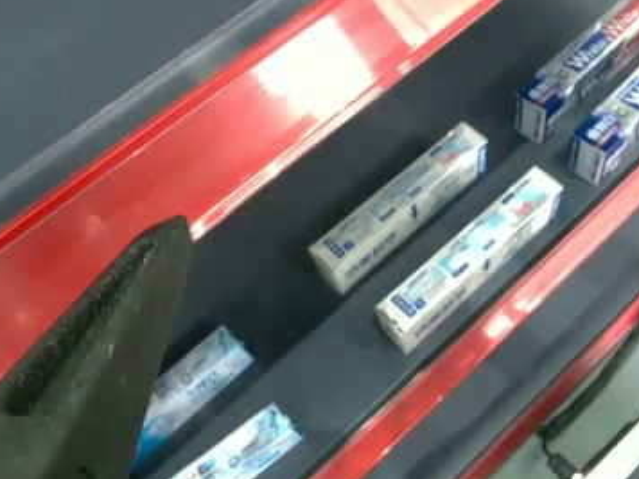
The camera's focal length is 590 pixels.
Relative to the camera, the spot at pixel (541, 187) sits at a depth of 580 mm.
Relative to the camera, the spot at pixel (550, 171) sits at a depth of 644 mm.
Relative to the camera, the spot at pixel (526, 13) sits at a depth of 760 mm.
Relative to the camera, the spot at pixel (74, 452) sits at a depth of 80 mm.
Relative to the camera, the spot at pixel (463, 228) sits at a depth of 623 mm.
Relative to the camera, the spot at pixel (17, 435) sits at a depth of 77 mm.
